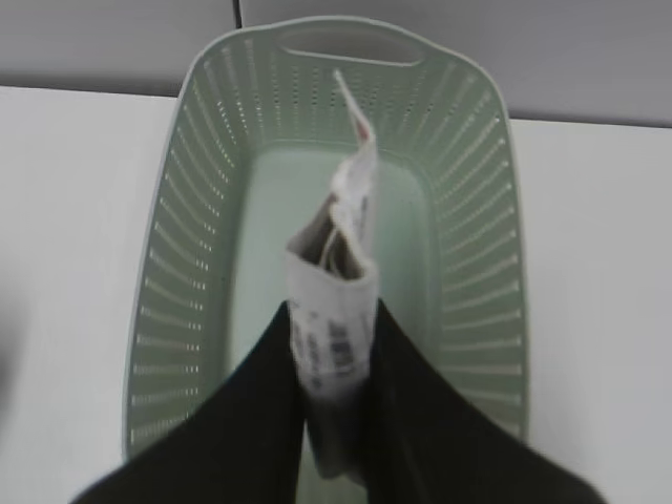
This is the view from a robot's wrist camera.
What is the depth value of the spot at pixel (585, 61), in cm?
Close to 31.9 cm.

Find the depth of the pale green basket at pixel (200, 211). (in cm)
26.6 cm.

distance from the spot at pixel (171, 188) to the pale green basket at pixel (200, 211), in cm?
Close to 3.2 cm.

What is the depth value of the spot at pixel (519, 276), in cm?
It's roughly 23.6 cm from the lens.

Compare the spot at pixel (171, 188) with the spot at pixel (632, 349): which one is closer to the camera?
the spot at pixel (171, 188)

Distance of the spot at pixel (279, 125) from the lens, in cm?
The depth is 30.9 cm.

From where this photo was taken, how far away is the spot at pixel (414, 358), in cm?
9.2 cm from the camera.

Guess how far the spot at pixel (66, 168) is from the lens. (in cm)
Estimated at 29.7 cm.

